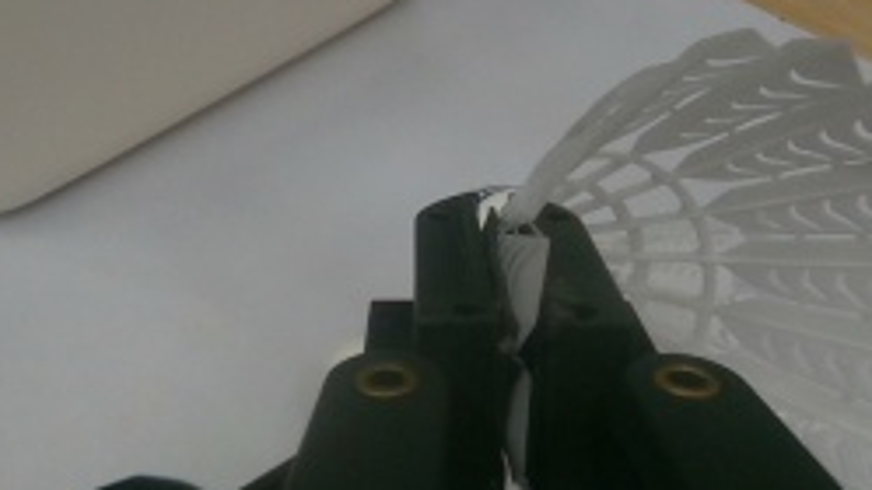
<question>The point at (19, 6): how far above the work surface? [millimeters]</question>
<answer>Its height is 85 mm.</answer>
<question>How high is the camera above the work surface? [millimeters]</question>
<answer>It's 224 mm up.</answer>
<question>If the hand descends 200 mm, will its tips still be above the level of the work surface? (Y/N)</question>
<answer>N.</answer>
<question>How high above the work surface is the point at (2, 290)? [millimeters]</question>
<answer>Its height is 0 mm.</answer>
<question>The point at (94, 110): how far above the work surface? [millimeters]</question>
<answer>It's 35 mm up.</answer>
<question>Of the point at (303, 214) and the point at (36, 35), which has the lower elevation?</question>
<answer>The point at (303, 214) is lower.</answer>
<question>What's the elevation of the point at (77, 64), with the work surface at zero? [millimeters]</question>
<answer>Its height is 56 mm.</answer>
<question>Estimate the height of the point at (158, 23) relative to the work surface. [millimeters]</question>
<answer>Its height is 57 mm.</answer>
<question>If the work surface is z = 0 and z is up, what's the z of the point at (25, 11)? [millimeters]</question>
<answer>Its height is 82 mm.</answer>
